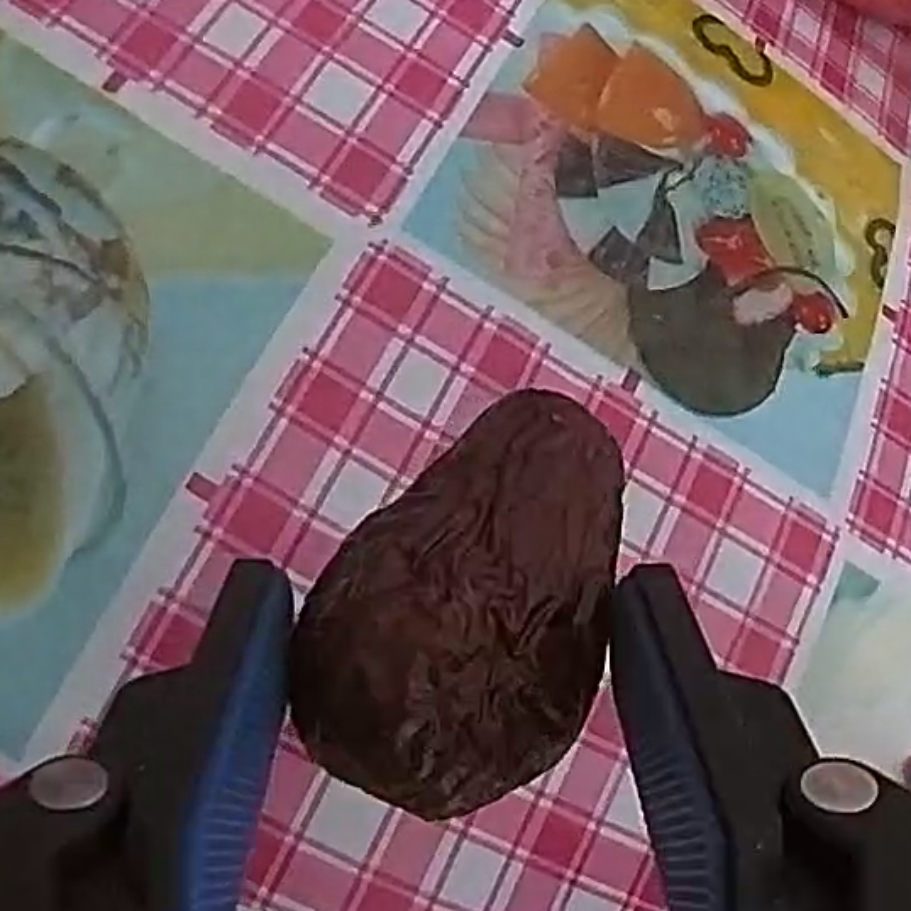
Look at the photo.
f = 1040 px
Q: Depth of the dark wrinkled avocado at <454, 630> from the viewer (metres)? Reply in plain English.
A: The depth of the dark wrinkled avocado at <454, 630> is 0.11 metres.
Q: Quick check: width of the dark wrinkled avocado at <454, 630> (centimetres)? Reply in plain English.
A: The dark wrinkled avocado at <454, 630> is roughly 3 centimetres across.
